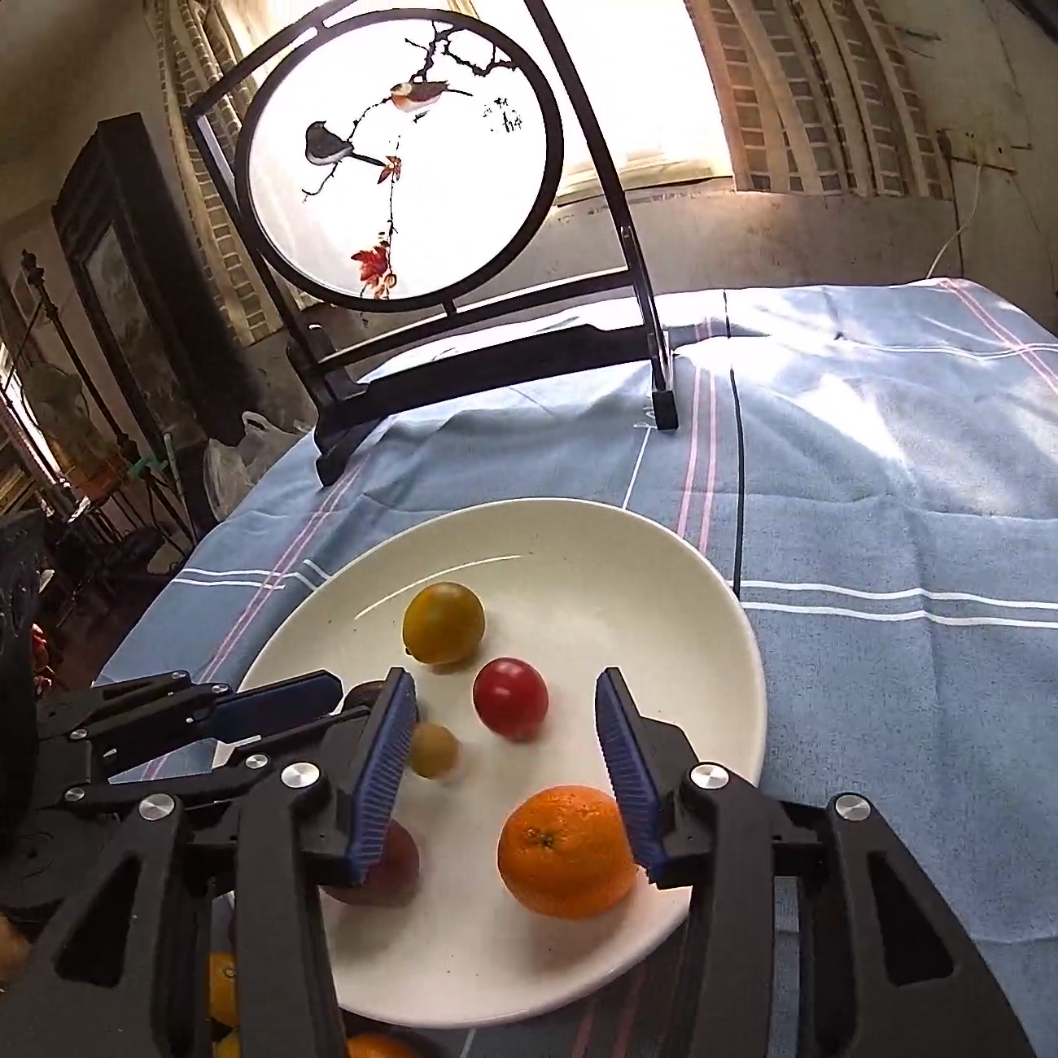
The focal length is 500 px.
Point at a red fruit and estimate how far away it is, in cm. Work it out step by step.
Position in the image: (511, 698)
Endpoints: (474, 682), (547, 714)
Size in pixels = sqrt((547 - 474)^2 + (714 - 682)^2) = 80 px
Real size ≈ 3.2 cm
Depth = focal length * real size / size in pixels = 500 * 3.2 / 80 = 20.0 cm
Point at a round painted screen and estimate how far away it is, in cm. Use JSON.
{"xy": [395, 155], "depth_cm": 31.8}
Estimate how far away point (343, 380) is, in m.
0.524
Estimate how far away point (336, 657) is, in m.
0.275
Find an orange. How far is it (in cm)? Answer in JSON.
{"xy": [568, 851], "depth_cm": 12.6}
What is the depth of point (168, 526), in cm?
211.8
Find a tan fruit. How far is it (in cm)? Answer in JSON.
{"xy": [434, 749], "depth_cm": 19.2}
